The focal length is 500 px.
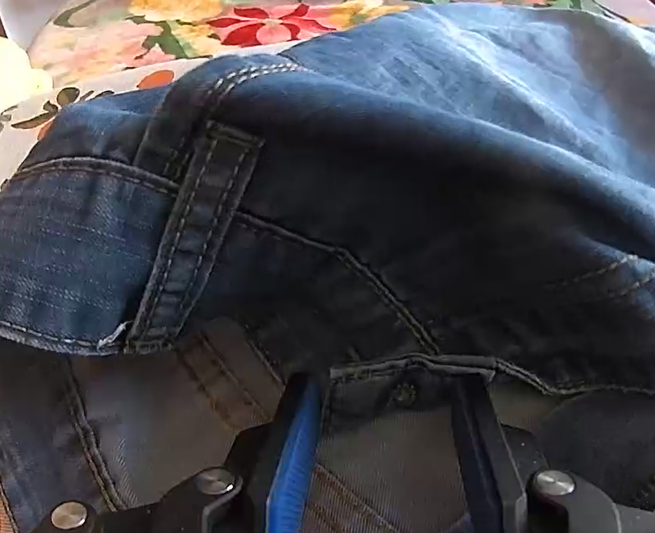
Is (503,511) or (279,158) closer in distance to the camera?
(503,511)

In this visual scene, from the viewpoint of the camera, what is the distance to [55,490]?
110mm

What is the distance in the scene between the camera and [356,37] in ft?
0.65

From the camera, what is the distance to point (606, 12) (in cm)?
83.8

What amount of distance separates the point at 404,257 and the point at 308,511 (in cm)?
6.4

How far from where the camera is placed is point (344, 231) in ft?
0.36

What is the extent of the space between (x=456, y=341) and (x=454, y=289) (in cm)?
1.5

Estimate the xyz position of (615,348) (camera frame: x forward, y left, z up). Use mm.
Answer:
(97, -64, -19)

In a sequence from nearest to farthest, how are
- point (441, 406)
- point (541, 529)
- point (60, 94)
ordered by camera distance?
point (541, 529) → point (441, 406) → point (60, 94)

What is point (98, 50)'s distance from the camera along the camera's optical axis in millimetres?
710

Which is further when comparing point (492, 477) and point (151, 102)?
point (151, 102)

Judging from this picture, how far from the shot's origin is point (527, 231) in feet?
0.32

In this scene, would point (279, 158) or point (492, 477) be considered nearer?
point (492, 477)

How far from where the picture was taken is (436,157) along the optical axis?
9.5 cm

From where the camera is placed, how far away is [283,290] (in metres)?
0.12

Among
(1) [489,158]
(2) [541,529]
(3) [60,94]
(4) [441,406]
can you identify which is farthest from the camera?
(3) [60,94]

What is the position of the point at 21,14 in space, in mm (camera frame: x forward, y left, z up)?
(1482, 1222, 958)

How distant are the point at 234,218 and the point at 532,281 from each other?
65 mm

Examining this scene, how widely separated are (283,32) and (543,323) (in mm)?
777

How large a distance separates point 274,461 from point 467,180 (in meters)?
0.07

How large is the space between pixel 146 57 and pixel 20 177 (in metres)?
0.70

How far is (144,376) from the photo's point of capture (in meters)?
0.13

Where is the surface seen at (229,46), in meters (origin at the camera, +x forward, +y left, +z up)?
(0.728, 0.163, 0.347)
